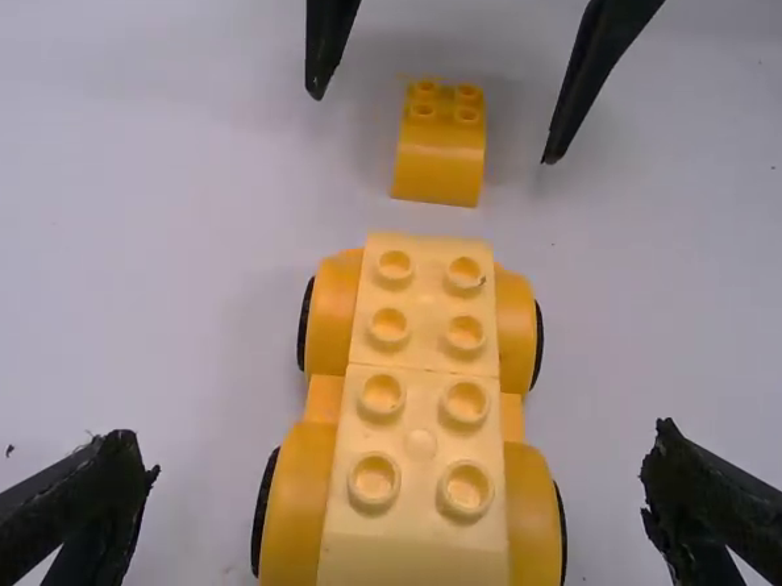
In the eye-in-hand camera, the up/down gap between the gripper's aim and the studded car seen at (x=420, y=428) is 0.001 metres up.
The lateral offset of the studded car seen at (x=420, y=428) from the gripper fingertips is 0.006 metres to the right.
